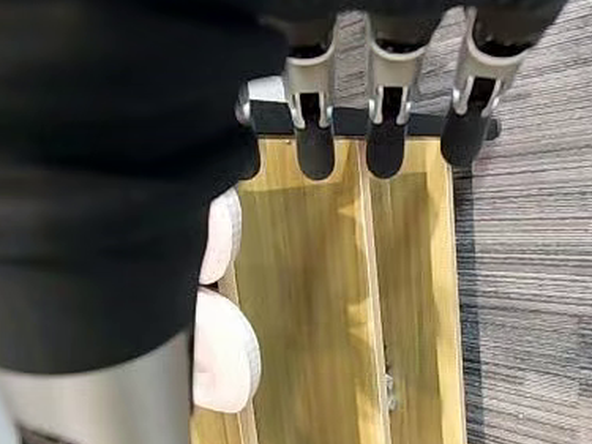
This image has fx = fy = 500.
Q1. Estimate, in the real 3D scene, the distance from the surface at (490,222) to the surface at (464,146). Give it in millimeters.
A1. 527 mm

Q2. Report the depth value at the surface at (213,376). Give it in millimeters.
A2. 318 mm

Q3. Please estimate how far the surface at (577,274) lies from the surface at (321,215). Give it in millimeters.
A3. 346 mm

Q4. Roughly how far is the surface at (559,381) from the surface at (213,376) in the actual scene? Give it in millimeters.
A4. 515 mm

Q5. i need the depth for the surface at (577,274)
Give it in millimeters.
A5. 602 mm

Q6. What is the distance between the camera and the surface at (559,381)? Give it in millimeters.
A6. 626 mm

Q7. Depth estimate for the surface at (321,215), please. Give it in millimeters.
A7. 489 mm

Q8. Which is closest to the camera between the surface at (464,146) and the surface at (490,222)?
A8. the surface at (464,146)

